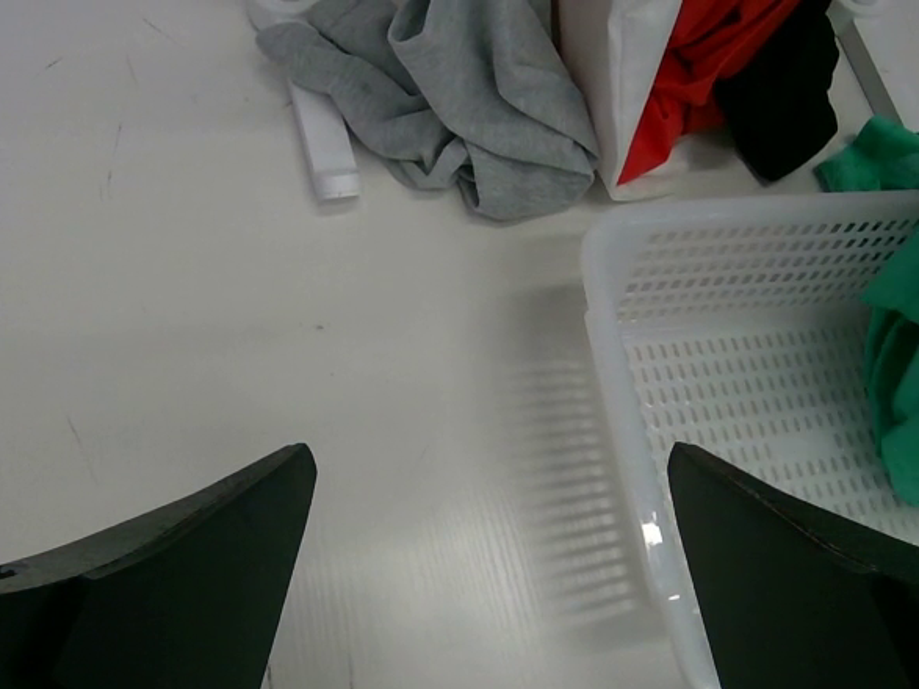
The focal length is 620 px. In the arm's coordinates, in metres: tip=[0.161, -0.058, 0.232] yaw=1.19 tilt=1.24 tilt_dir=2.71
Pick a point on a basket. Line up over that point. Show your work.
Basket: pixel (616, 360)
Spot straight below the gripper: (440, 547)
Gap right in the picture ≈ 0.079 m
Gap up in the picture ≈ 0.081 m
Picture right, in the arm's axes = (cos(yaw), sin(yaw)) = (cos(1.19), sin(1.19)) = (0.372, 0.928)
Picture up, in the arm's axes = (-sin(yaw), cos(yaw)) = (-0.928, 0.372)
Move = gap right × picture right + gap up × picture up = 0.079 × (0.372, 0.928) + 0.081 × (-0.928, 0.372) = (-0.046, 0.103) m
New position = tip + move = (0.161, -0.058) + (-0.046, 0.103) = (0.115, 0.045) m
Length of the move = √((-0.046)² + 0.103²) = 0.113 m
Lined up to begin with (within 0.02 m)? 0.113 ≥ 0.02, so no
